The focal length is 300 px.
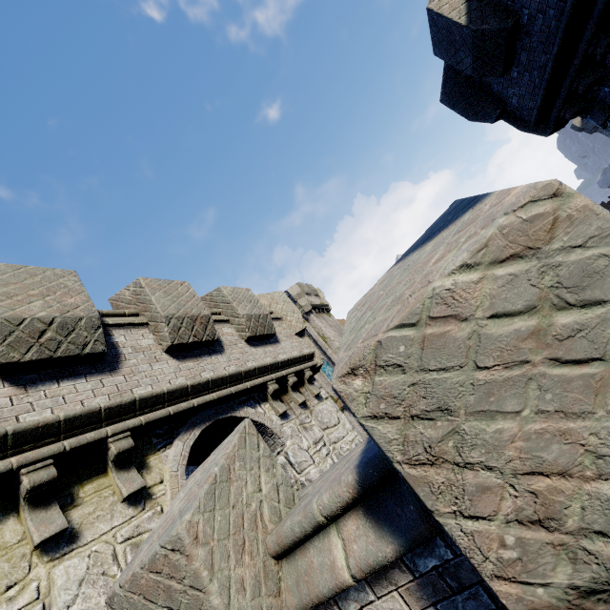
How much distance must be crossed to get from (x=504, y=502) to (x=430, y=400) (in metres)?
0.47

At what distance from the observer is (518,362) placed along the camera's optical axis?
1236 millimetres

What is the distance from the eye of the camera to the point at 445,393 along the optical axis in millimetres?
1364

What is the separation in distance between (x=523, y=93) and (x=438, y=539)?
30.8 ft

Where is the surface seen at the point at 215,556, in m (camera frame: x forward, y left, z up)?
(2.21, 0.64, -1.82)

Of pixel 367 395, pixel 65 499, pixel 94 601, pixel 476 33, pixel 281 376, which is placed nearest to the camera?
pixel 367 395

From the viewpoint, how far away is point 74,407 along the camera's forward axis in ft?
14.5

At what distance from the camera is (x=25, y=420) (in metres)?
3.92

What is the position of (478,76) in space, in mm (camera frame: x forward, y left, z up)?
(7711, -4398, 5771)

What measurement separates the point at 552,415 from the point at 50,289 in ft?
21.1

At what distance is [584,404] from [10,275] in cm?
667

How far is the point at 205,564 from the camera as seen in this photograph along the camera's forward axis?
6.98ft

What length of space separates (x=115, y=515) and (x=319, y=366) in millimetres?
7169

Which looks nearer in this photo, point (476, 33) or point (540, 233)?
point (540, 233)

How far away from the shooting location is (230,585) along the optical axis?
6.98 ft

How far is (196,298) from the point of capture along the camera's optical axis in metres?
7.56

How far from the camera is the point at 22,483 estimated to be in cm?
361

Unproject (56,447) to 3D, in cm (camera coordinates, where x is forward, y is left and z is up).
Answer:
(398, 324, -186)

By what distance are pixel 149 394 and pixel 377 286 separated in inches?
182

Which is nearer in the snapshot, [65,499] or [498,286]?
[498,286]

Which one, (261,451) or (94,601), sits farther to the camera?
(94,601)

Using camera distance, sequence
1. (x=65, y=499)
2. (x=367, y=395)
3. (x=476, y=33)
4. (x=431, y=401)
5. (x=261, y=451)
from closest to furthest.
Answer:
(x=431, y=401)
(x=367, y=395)
(x=261, y=451)
(x=65, y=499)
(x=476, y=33)

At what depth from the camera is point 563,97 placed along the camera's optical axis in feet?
21.4
